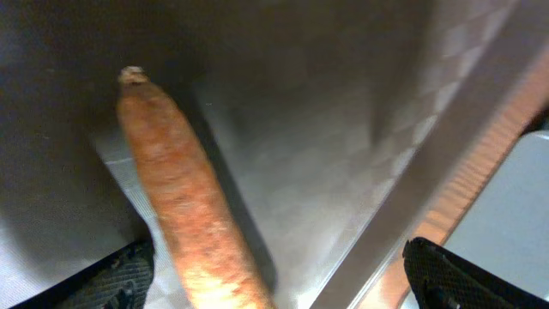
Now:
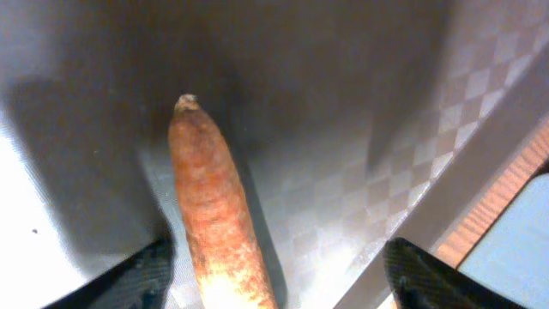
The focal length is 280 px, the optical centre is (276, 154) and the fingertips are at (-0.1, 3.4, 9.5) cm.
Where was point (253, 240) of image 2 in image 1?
[228, 218]
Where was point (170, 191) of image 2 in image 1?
[133, 176]
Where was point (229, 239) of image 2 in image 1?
[199, 218]
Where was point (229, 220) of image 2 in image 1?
[196, 198]
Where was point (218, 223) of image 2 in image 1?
[184, 202]
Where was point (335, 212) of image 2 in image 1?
[325, 186]
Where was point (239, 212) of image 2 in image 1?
[207, 189]
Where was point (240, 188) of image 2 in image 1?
[206, 164]
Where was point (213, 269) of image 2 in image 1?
[185, 251]
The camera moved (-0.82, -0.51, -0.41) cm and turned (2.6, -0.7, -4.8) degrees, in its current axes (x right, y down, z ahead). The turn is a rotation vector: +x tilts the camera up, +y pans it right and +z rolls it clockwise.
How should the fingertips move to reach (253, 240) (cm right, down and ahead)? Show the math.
In image 1: (228, 218)
Lens distortion: small
Corrected for the turn = (228, 218) rotated by (-2.6, 0.7, 4.8) degrees = (225, 227)
Shift in x = 225 − 253 = -28 px
Pixels from centre = 225 − 276 = -51 px
Depth = (focal length × move right − pixels from centre × move ahead) ÷ shift = (280 × (-0.82) − (-51) × (-0.41)) ÷ (-28) = (-229.6 − 20.91) ÷ (-28) = -250.51 ÷ (-28) = 8.9 cm
Right of the camera = (x − centre x) × depth ÷ focal length = (253 − 276) × 8.9 ÷ 280 = -0.7 cm
Down from the camera = (y − centre y) × depth ÷ focal length = (240 − 154) × 8.9 ÷ 280 = 2.7 cm
From the fingertips = (right, down, depth) − fingertips = (-0.7, 2.7, 8.9) − (-0.1, 3.4, 9.5) = (-0.6, -0.7, -0.6) cm
Between the fingers? yes
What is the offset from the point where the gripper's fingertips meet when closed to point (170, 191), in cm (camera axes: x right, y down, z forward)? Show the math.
In image 1: (133, 176)
Lens distortion: small
Corrected for the turn = (133, 176) rotated by (-2.6, 0.7, 4.8) degrees = (135, 177)
Shift in x = 135 − 170 = -35 px
Pixels from centre = 135 − 276 = -141 px
Depth = (focal length × move right − pixels from centre × move ahead) ÷ shift = (280 × (-0.82) − (-141) × (-0.41)) ÷ (-35) = (-229.6 − 57.81) ÷ (-35) = -287.41 ÷ (-35) = 8.2 cm
Right of the camera = (x − centre x) × depth ÷ focal length = (170 − 276) × 8.2 ÷ 280 = -3.1 cm
Down from the camera = (y − centre y) × depth ÷ focal length = (191 − 154) × 8.2 ÷ 280 = 1.1 cm
From the fingertips = (right, down, depth) − fingertips = (-3.1, 1.1, 8.2) − (-0.1, 3.4, 9.5) = (-3.0, -2.3, -1.3) cm
Between the fingers? no
